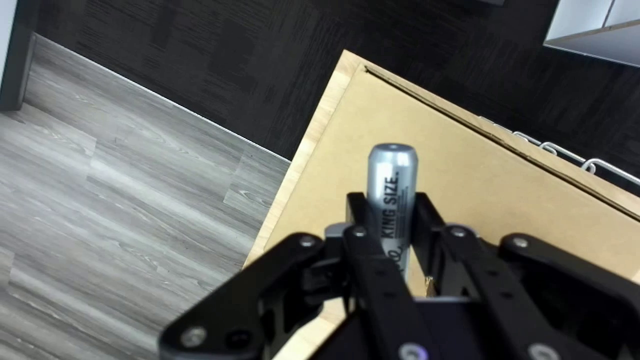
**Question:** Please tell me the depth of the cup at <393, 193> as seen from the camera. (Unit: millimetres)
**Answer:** 157 mm

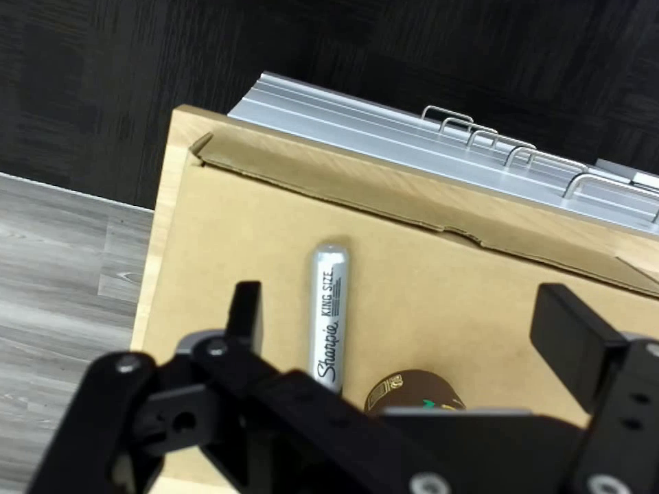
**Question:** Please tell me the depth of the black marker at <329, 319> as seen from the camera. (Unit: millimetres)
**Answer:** 286 mm

